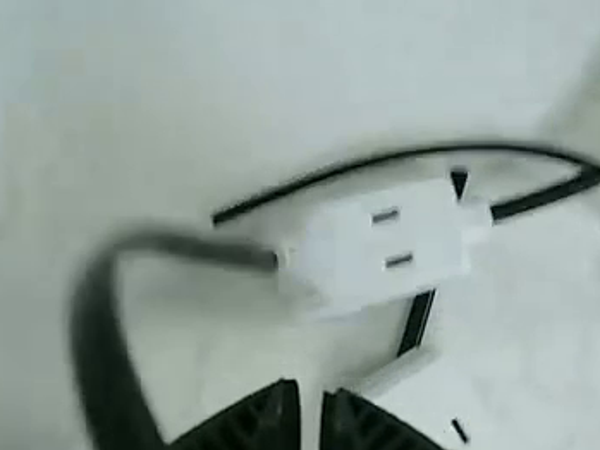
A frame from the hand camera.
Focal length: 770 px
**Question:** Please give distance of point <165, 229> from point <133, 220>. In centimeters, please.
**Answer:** That's roughly 1 centimeter.

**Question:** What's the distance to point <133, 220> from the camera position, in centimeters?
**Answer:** Roughly 21 centimeters from the viewpoint.

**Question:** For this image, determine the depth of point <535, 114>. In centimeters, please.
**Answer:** The camera is 22 centimeters from point <535, 114>.

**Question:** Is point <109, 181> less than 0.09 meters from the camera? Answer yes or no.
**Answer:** no

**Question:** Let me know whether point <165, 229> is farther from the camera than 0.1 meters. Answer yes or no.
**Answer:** yes

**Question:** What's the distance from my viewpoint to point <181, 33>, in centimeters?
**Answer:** The camera is 22 centimeters from point <181, 33>.

